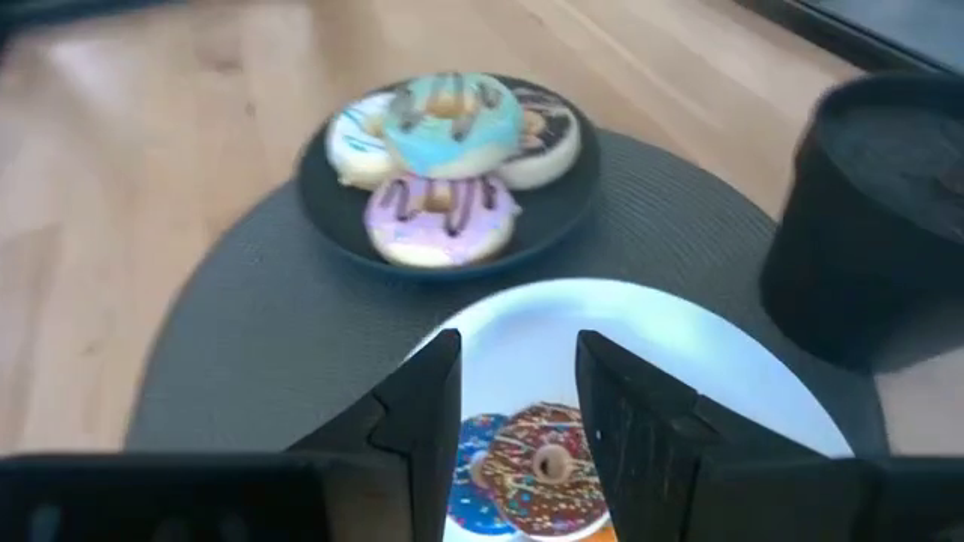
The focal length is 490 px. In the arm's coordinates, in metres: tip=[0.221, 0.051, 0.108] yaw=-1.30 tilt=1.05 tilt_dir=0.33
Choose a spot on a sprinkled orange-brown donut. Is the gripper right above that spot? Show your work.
Sprinkled orange-brown donut: at (546, 461)
Spot straight below the gripper: (533, 473)
Gap right in the image ≈ 0.004 m
Gap up in the image ≈ 0.005 m
Image right, in the arm's axes = (cos(yaw), sin(yaw)) = (cos(-1.30), sin(-1.30)) = (0.267, -0.964)
Image up, in the arm's axes = (-sin(yaw), cos(yaw)) = (0.964, 0.267)
Move = gap right * image right + gap up * image up = 0.004 * (0.267, -0.964) + 0.005 * (0.964, 0.267) = (0.006, -0.003) m
New position = tip + move = (0.221, 0.051) + (0.006, -0.003) = (0.227, 0.048) m
Distance to move = sqrt(0.006^2 + (-0.003)^2) = 0.007 m
Lined up (within 0.02 m)? 0.007 < 0.02, so yes
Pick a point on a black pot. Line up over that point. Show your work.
Black pot: at (883, 226)
Spot straight below the gripper: (533, 473)
Gap right in the image ≈ 0.130 m
Gap up in the image ≈ 0.069 m
Image right, in the arm's axes = (cos(yaw), sin(yaw)) = (cos(-1.30), sin(-1.30)) = (0.267, -0.964)
Image up, in the arm's axes = (-sin(yaw), cos(yaw)) = (0.964, 0.267)
Move = gap right * image right + gap up * image up = 0.130 * (0.267, -0.964) + 0.069 * (0.964, 0.267) = (0.101, -0.107) m
New position = tip + move = (0.221, 0.051) + (0.101, -0.107) = (0.322, -0.056) m
Distance to move = sqrt(0.101^2 + (-0.107)^2) = 0.147 m
Lined up before the move (within 0.02 m)? 0.147 >= 0.02, so no
